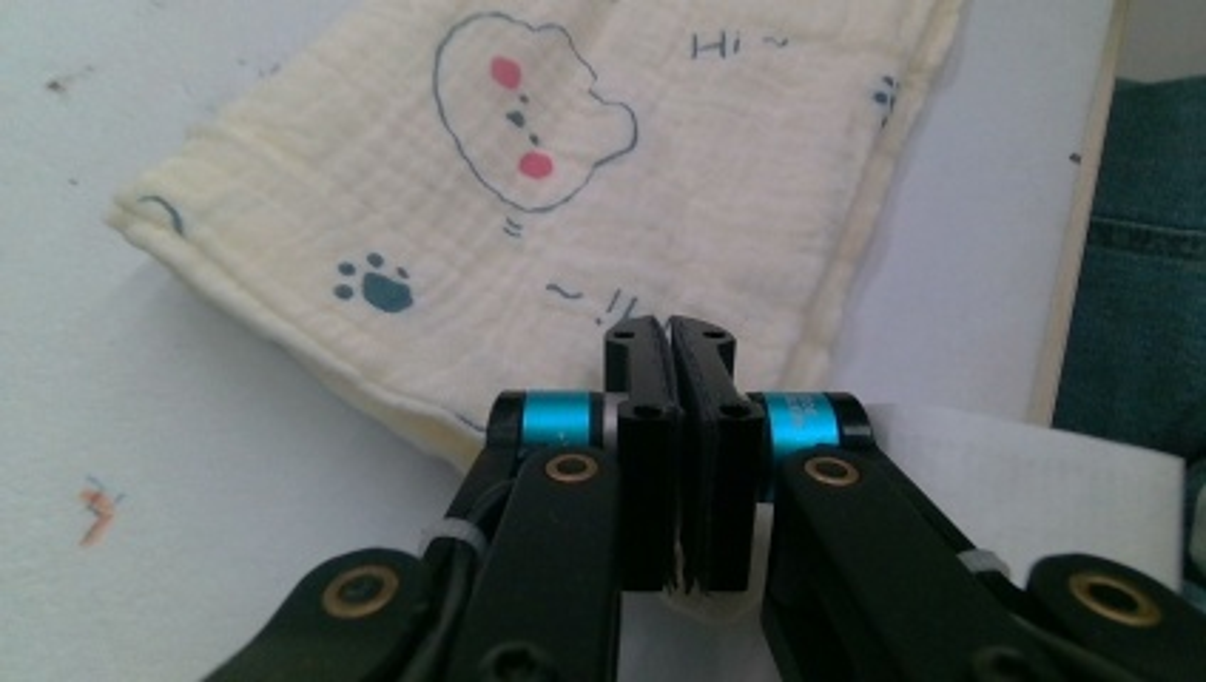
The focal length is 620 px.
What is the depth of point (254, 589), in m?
0.11
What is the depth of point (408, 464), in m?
0.12
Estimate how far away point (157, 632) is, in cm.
10.5
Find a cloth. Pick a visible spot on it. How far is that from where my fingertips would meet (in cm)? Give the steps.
Where the fingertips would meet: pixel (655, 381), depth ~ 11.4 cm
Cloth: pixel (507, 174), depth ~ 14.5 cm
Ahead = object depth - fingertip depth = 14.5 - 11.4 = 3.1 cm
Right of the fingertips ~ -3.2 cm
Down from the fingertips ~ -4.7 cm
Straight-line distance = sqrt(ahead**2 + right**2 + down**2) = sqrt(3.1**2 + (-3.2)**2 + (-4.7)**2) = 6.5 cm
